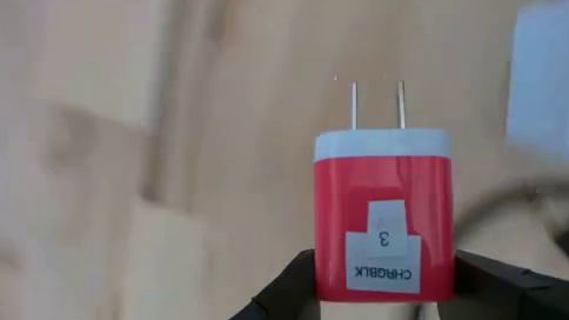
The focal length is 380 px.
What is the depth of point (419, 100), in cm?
15.0
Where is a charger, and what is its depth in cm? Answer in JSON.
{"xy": [382, 167], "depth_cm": 8.0}
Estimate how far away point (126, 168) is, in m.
0.158
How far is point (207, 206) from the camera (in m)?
0.162
